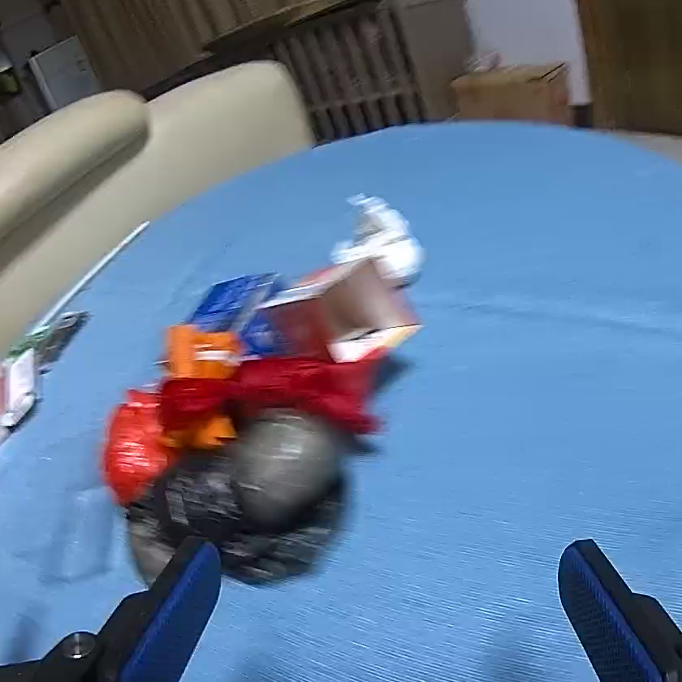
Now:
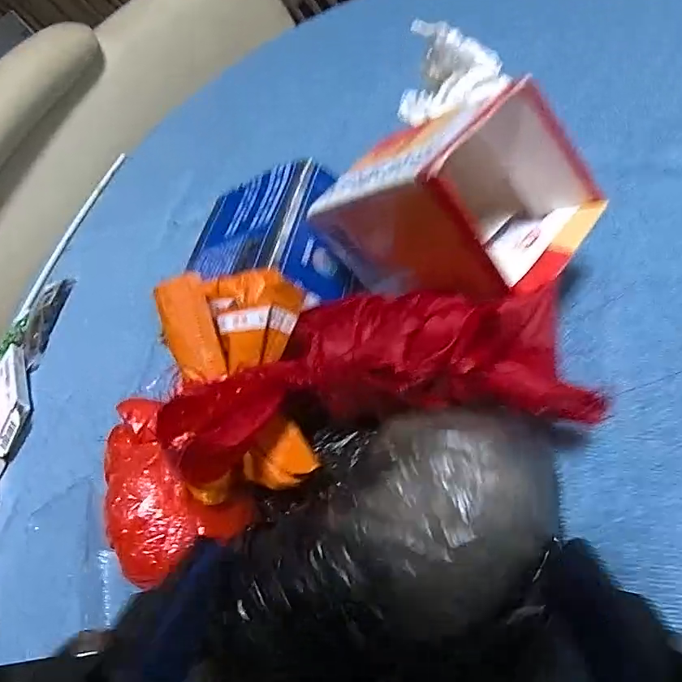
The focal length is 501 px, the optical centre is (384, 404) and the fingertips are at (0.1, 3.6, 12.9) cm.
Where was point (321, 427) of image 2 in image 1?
[239, 420]
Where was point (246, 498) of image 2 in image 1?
[185, 450]
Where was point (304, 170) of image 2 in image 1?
[270, 281]
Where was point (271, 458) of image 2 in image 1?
[209, 429]
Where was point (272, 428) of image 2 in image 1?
[213, 414]
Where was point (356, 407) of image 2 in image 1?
[258, 409]
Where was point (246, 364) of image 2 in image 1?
[211, 376]
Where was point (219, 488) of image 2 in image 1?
[178, 440]
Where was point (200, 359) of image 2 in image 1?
[185, 369]
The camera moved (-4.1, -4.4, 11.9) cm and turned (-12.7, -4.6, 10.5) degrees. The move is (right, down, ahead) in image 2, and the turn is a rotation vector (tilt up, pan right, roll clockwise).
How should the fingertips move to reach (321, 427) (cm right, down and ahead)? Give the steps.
Same point in image 1: (239, 420)
Lens distortion: small
With the camera's turn undone = (239, 420) rotated by (12.7, 4.6, -10.5) degrees = (275, 332)
Shift in y = 332 - 427 = -95 px
Pixels from centre = 332 - 404 = -72 px
Depth = (focal length * move down - pixels from centre * move ahead) / shift = (501 * (-4.4) - (-72) * 11.9) / (-95) = (-2204.4 - (-856.8)) / (-95) = -1347.6 / (-95) = 14.2 cm
Right of the camera = (x - centre x) * depth / focal length = (321 - 384) * 14.2 / 501 = -1.8 cm
Down from the camera = (y - centre y) * depth / focal length = (427 - 404) * 14.2 / 501 = 0.7 cm
From the fingertips = (right, down, depth) - fingertips = (-1.8, 0.7, 14.2) - (0.1, 3.6, 12.9) = (-1.9, -2.9, 1.3) cm
Between the fingers? no
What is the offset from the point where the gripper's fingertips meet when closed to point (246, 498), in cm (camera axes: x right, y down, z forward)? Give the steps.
Same point in image 1: (185, 450)
Lens distortion: small
With the camera's turn undone = (185, 450) rotated by (12.7, 4.6, -10.5) degrees = (232, 370)
Shift in y = 370 - 498 = -128 px
Pixels from centre = 370 - 404 = -34 px
Depth = (focal length * move down - pixels from centre * move ahead) / shift = (501 * (-4.4) - (-34) * 11.9) / (-128) = (-2204.4 - (-404.6)) / (-128) = -1799.8 / (-128) = 14.1 cm
Right of the camera ~ -4.1 cm
Down from the camera ~ 2.8 cm
From the fingertips = (right, down, depth) - fingertips = (-4.1, 2.8, 14.1) - (0.1, 3.6, 12.9) = (-4.2, -0.8, 1.2) cm
Between the fingers? maybe
